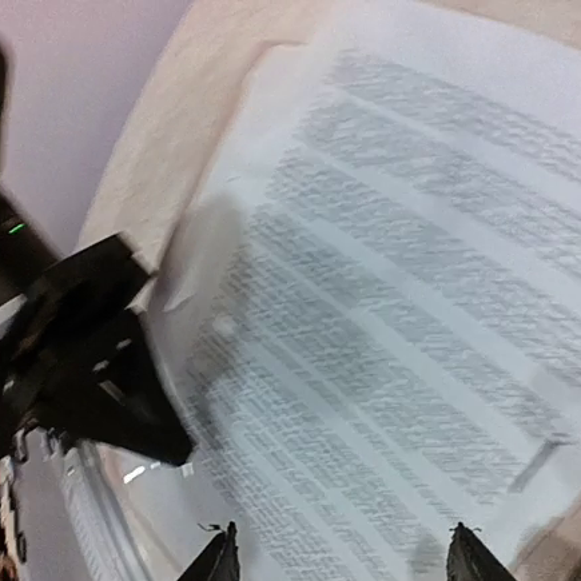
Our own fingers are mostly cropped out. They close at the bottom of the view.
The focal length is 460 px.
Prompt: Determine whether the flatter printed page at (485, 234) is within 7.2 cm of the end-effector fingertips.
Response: No.

